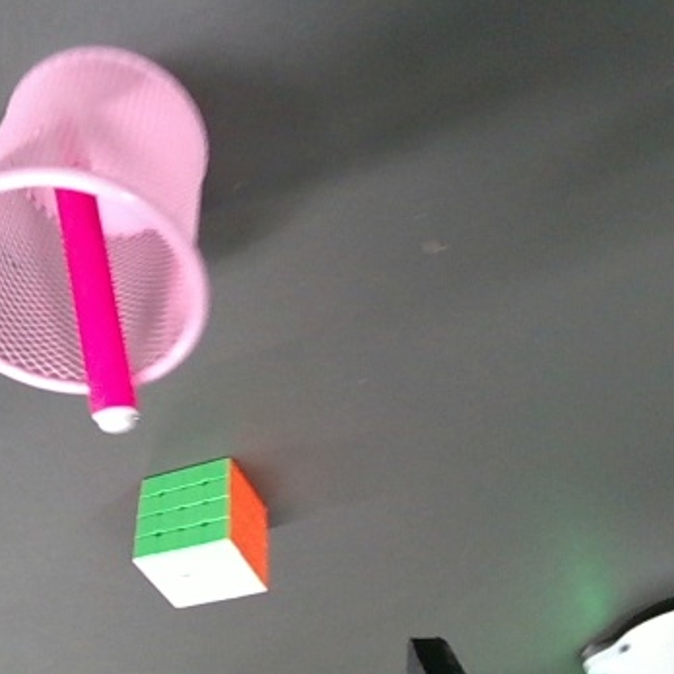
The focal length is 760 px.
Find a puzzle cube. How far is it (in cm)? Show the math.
Pixel: (202, 550)
Edge pixels: (188, 469), (212, 601)
Apparent size = √((212 − 188)² + (601 − 469)²) = 134 px
Real size ≈ 8.0 cm
Depth = focal length × real size / apparent size = 760 × 8.0 / 134 = 45.4 cm
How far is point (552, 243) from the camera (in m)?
0.340
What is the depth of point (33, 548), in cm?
52.8
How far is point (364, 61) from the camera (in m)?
0.283
